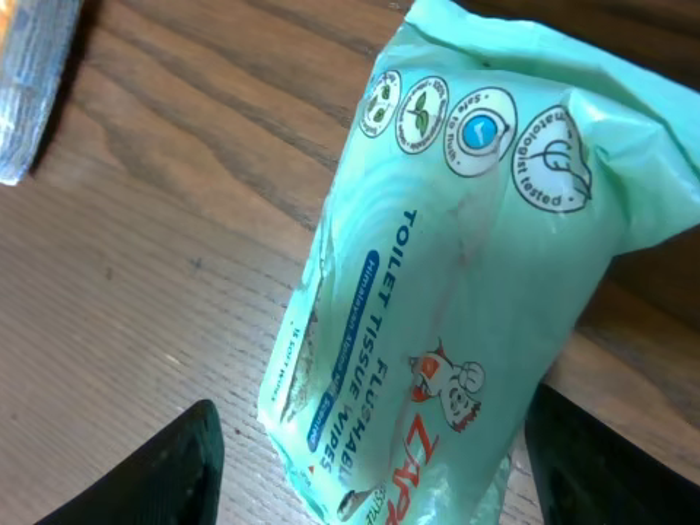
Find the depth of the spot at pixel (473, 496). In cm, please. Its depth is about 8.6 centimeters.
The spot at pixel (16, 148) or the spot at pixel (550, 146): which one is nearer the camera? Going with the spot at pixel (550, 146).
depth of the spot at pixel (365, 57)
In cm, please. 12.2 centimeters or so.
